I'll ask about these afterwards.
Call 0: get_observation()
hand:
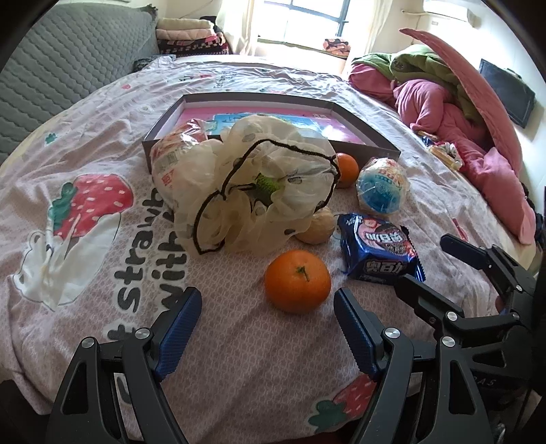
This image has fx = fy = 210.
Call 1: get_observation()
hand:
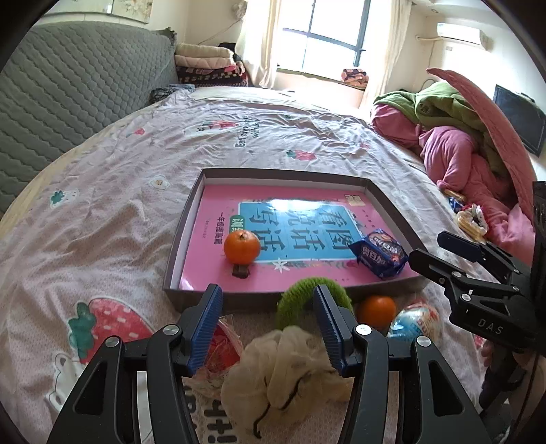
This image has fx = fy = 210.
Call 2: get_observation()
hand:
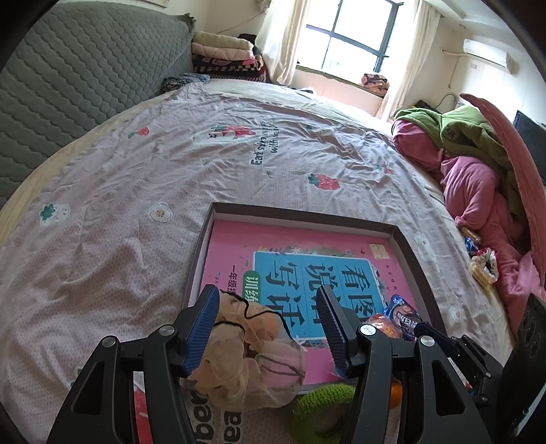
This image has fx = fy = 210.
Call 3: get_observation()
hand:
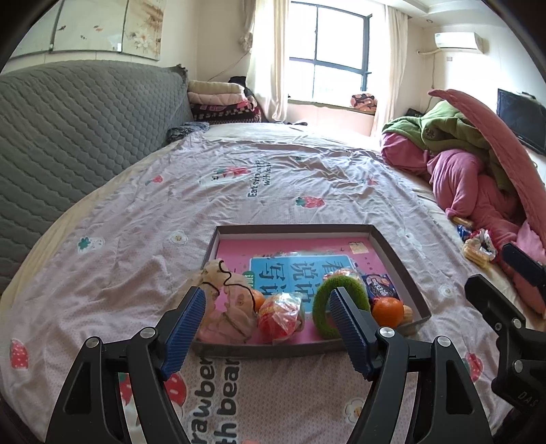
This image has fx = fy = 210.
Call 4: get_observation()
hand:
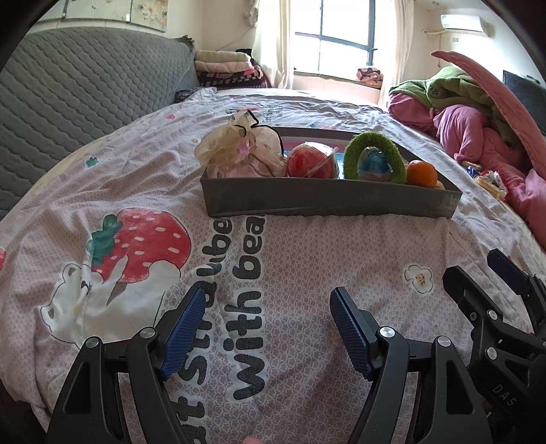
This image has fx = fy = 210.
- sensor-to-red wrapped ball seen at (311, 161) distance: 17 cm.
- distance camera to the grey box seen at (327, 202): 19 cm.
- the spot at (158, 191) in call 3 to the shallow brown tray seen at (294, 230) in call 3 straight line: 39 cm.
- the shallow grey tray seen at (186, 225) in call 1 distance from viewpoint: 24 cm.
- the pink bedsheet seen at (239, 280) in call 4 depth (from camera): 14 cm.
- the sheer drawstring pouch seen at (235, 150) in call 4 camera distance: 18 cm.
